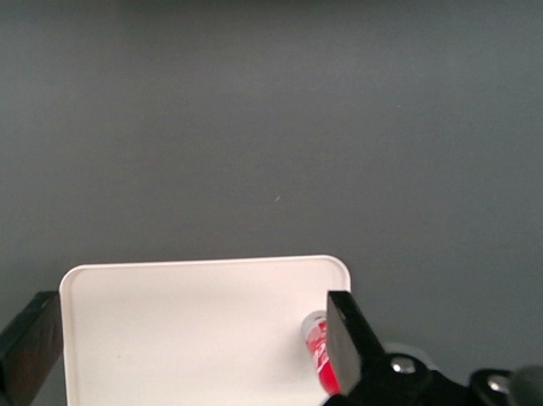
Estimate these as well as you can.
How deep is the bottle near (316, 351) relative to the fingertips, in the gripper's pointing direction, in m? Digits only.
0.341
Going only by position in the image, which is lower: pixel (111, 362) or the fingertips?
pixel (111, 362)
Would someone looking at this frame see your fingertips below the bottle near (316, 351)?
no
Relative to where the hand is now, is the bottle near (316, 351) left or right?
right
